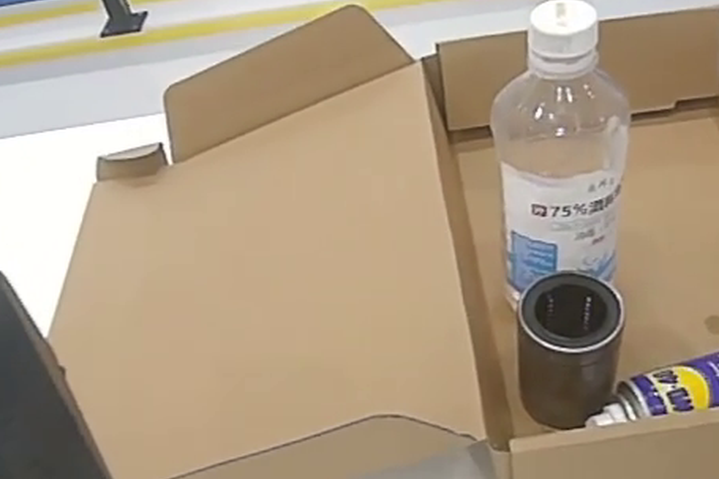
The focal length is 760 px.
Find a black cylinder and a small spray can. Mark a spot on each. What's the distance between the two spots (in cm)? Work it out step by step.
Black cylinder: pixel (569, 351), depth ≈ 34.7 cm
Small spray can: pixel (691, 388), depth ≈ 35.5 cm
Difference across the image ≈ 6.2 cm
Depth difference = 35.5 - 34.7 = 0.8 cm
Straight-line distance = sqrt(difference across the image^2 + depth difference^2) = sqrt(6.2^2 + 0.8^2) = 6.3 cm
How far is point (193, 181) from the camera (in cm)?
54.0
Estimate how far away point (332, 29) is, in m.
0.522
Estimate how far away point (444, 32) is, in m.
2.170
